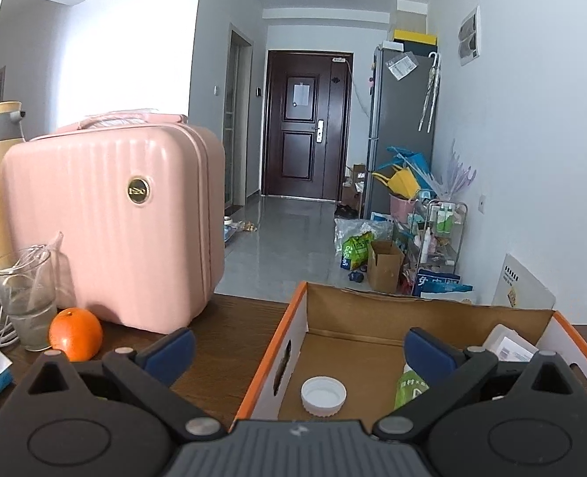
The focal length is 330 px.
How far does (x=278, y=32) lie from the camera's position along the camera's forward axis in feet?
12.73

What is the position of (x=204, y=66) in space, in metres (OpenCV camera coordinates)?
(-0.752, -1.453, 2.444)

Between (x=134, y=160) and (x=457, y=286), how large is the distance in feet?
5.37

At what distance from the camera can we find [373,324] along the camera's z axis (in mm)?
359

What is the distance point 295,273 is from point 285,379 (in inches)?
81.84

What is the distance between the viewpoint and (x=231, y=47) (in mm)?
3124

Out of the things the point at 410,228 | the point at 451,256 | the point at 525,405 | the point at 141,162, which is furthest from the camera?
the point at 410,228

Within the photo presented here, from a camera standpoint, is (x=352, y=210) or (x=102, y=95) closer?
(x=102, y=95)

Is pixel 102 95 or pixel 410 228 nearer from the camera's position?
pixel 410 228

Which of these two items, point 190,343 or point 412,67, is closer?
point 190,343

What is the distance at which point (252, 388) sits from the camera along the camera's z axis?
7.92 inches

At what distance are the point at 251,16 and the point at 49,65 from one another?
236.7cm

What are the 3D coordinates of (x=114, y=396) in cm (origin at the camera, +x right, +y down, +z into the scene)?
(-5.3, 4.6, 7.9)

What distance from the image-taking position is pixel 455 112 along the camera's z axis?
1.97 m

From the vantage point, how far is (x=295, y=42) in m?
3.91

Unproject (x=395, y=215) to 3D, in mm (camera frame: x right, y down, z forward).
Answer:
(793, -183, 2484)

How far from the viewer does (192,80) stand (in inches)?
90.37

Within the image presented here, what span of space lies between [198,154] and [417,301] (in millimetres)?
277

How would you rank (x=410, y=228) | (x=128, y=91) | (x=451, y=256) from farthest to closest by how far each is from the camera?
(x=128, y=91)
(x=410, y=228)
(x=451, y=256)

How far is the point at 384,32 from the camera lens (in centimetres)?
364.3

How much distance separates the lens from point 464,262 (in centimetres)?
166.5

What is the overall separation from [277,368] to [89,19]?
345.7cm

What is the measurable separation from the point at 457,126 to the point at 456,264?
93.1 cm
